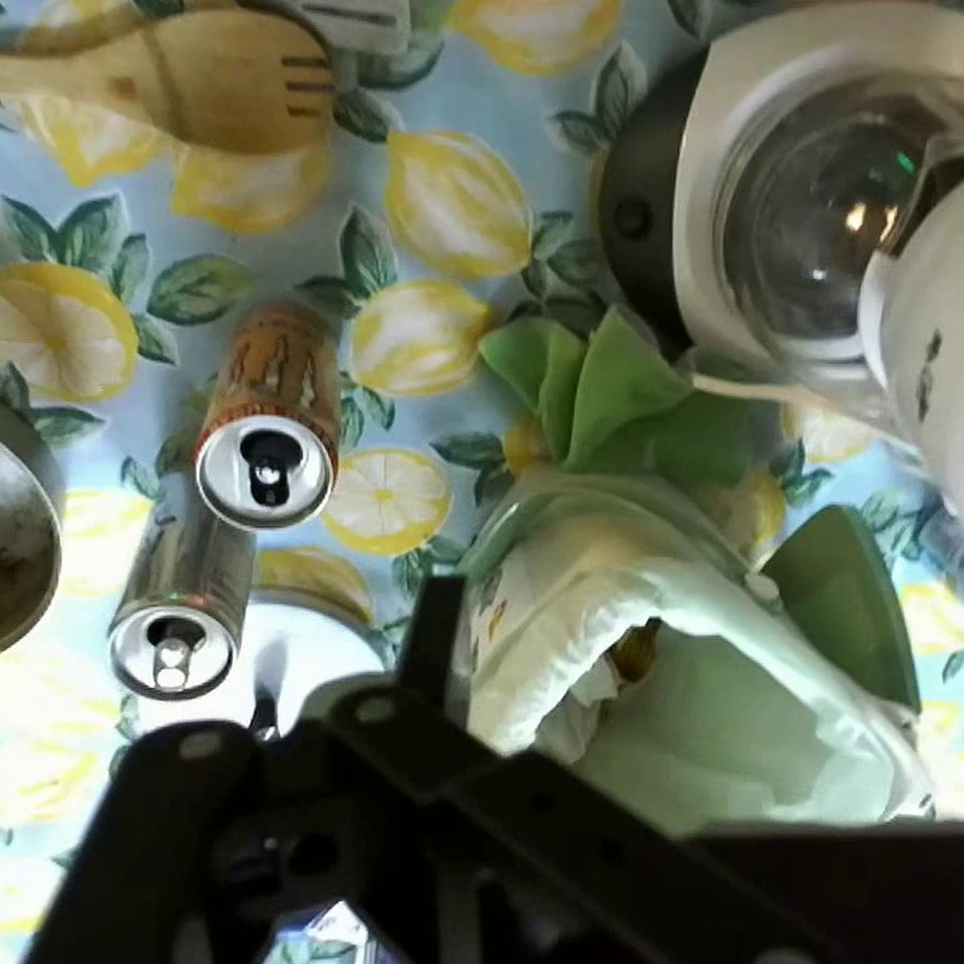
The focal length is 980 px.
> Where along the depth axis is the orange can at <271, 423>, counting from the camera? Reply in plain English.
The orange can at <271, 423> lies at roughly 0.394 meters from the camera.
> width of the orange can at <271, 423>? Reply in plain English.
The physical width of the orange can at <271, 423> comes out to 0.054 meters.
